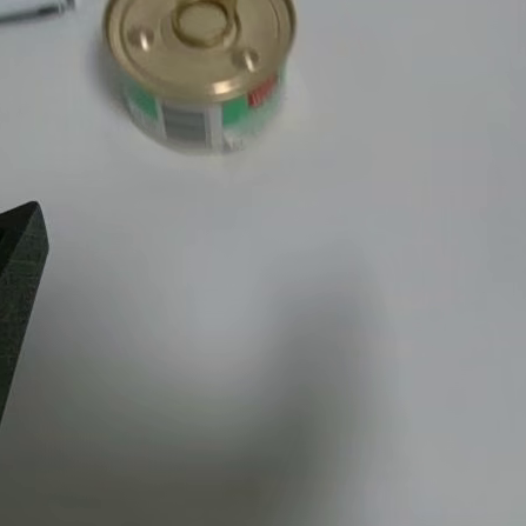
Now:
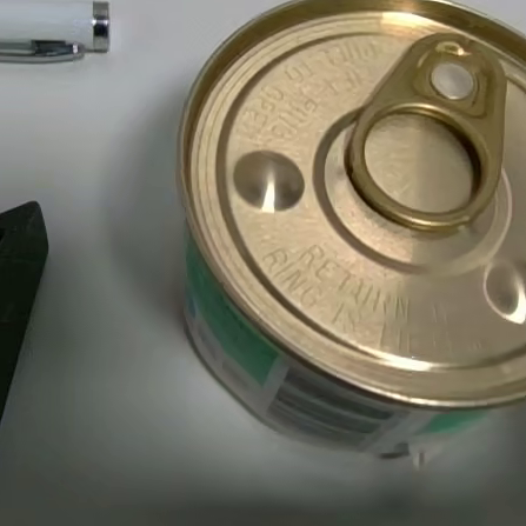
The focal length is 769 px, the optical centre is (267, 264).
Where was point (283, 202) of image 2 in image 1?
[149, 45]
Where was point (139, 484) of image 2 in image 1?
[123, 184]
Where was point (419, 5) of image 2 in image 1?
out of view
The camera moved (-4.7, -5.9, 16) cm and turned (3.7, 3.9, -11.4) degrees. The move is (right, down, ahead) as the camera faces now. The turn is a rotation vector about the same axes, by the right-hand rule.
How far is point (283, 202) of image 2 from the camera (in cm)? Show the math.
Same point in image 1: (149, 45)
Lens distortion: small
Without the rotation = (149, 45) rotated by (-3.7, -3.9, 11.4) degrees = (138, 72)
Disparity in x = 138 - 283 = -145 px
Pixels from centre = 138 - 267 = -129 px
Depth = (focal length × move right - pixels from centre × move ahead) / disparity = (769 × (-4.7) - (-129) × 16) / (-145) = (-3614.3 - (-2064)) / (-145) = -1550.3 / (-145) = 10.7 cm
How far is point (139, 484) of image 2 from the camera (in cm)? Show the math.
Same point in image 1: (123, 184)
Lens distortion: small
Without the rotation = (123, 184) rotated by (-3.7, -3.9, 11.4) degrees = (83, 201)
Disparity in y = 201 - 484 = -283 px
Pixels from centre = 201 - 264 = -63 px
Depth = (focal length × move down - pixels from centre × move ahead) / disparity = (769 × (-5.9) - (-63) × 16) / (-283) = (-4537.1 - (-1008)) / (-283) = -3529.1 / (-283) = 12.5 cm
